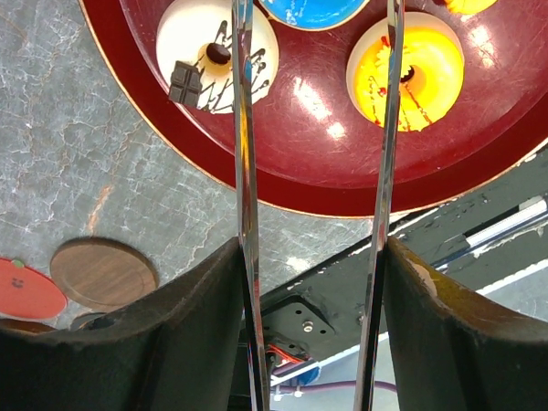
If this photo were mirrored horizontally, which would appear on the right, the yellow donut seen at <433, 61> or the blue donut seen at <312, 6>?
=> The blue donut.
After a left-right flip of the image, is the blue donut seen at <312, 6> to the left or right of the yellow donut seen at <433, 61>?
=> Right.
